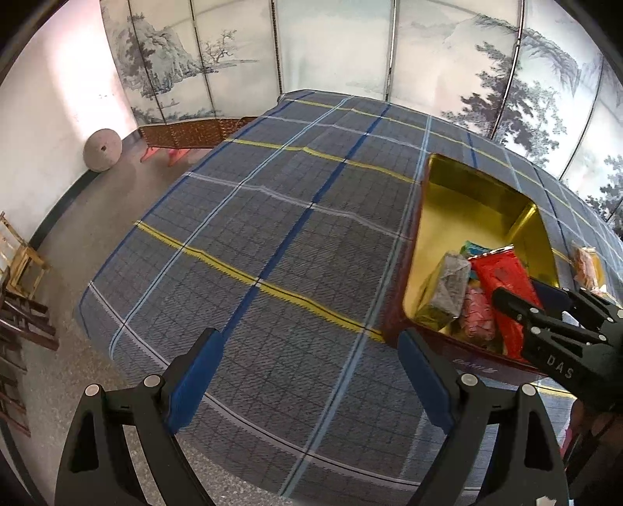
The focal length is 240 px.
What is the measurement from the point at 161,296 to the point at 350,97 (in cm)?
58.3

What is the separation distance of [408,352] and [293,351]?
4.11 inches

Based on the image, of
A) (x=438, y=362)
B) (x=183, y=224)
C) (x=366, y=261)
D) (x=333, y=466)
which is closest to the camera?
(x=438, y=362)

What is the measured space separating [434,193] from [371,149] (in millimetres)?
125

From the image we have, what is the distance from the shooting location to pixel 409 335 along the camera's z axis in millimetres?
95

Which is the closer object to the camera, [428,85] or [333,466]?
[333,466]

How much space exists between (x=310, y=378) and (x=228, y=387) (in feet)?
0.206

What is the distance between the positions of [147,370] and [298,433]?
0.457 ft

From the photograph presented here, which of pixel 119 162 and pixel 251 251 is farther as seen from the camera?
pixel 119 162

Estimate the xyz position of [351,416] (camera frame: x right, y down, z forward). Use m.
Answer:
(0.029, 0.109, 0.146)

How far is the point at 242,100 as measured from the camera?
3.383 feet

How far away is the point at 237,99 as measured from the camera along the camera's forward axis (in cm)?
103.5

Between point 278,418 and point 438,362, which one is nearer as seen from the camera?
point 438,362

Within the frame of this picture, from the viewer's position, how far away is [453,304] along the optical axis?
0.155 meters

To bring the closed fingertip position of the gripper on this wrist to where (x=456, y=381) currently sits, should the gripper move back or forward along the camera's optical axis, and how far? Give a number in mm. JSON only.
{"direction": "back", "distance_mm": 65}

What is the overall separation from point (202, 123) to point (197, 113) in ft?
0.285

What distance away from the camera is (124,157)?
1757mm

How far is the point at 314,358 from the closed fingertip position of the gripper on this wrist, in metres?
0.056

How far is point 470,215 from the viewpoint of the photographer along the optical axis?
25.6cm

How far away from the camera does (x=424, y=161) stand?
320 mm

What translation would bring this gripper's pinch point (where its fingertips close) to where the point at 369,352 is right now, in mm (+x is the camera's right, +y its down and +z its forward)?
(46, 33, 44)

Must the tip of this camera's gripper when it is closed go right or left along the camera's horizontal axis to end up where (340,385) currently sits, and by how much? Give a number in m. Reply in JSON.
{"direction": "right", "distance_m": 0.022}

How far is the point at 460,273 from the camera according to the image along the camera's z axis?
16.8 cm

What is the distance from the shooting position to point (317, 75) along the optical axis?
32.12 inches

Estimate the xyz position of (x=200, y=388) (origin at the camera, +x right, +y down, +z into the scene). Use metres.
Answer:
(-0.043, 0.048, 0.077)

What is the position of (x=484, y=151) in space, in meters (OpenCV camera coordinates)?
(0.367, -0.237, 0.366)

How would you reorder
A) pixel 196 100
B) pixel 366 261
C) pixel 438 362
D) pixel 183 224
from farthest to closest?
pixel 196 100 > pixel 183 224 > pixel 366 261 > pixel 438 362
